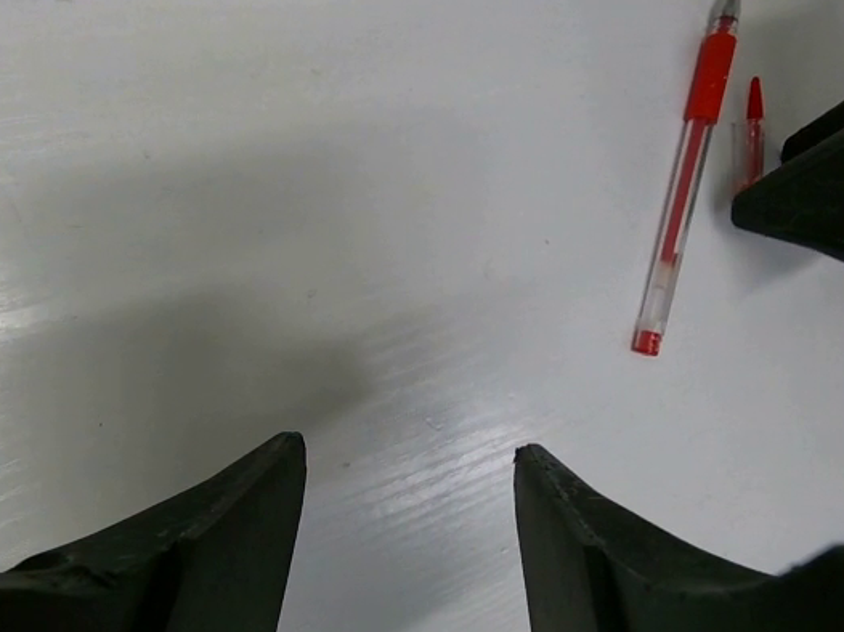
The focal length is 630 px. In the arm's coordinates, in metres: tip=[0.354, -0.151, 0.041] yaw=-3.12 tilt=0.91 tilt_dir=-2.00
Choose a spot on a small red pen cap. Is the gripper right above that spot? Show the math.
Small red pen cap: at (754, 113)
Spot straight below the gripper: (359, 433)
Offset right in the image ≈ 0.156 m
Offset up in the image ≈ 0.111 m
Image right, in the arm's axes = (cos(yaw), sin(yaw)) = (cos(-3.12), sin(-3.12)) = (-1.000, -0.022)
Image up, in the arm's axes = (-sin(yaw), cos(yaw)) = (0.022, -1.000)
Move = offset right * image right + offset up * image up = 0.156 * (-1.000, -0.022) + 0.111 * (0.022, -1.000) = (-0.154, -0.114) m
Target = tip + move = (0.354, -0.151) + (-0.154, -0.114) = (0.200, -0.265) m
Length of the move = sqrt((-0.154)^2 + (-0.114)^2) = 0.192 m
Lined up (within 0.02 m)? 0.192 >= 0.02, so no
